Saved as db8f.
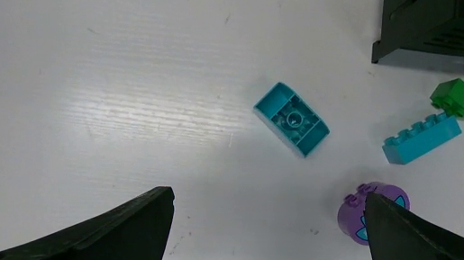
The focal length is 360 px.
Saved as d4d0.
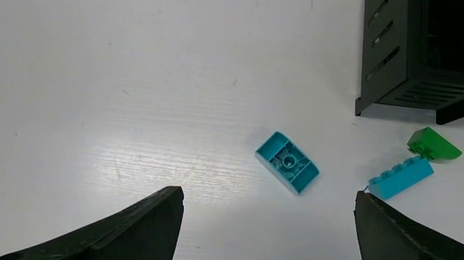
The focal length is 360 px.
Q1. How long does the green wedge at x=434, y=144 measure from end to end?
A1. 4.8 cm

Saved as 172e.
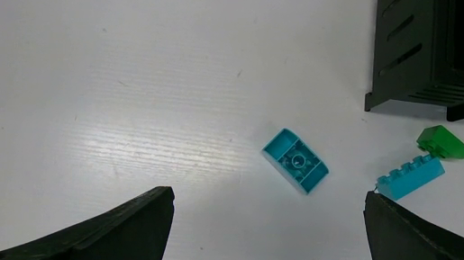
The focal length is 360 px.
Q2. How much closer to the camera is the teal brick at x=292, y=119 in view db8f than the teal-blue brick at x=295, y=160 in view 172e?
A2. 4.9 cm

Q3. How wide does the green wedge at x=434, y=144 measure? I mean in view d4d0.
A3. 2.8 cm

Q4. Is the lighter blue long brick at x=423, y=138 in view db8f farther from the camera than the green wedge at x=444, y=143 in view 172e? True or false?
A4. false

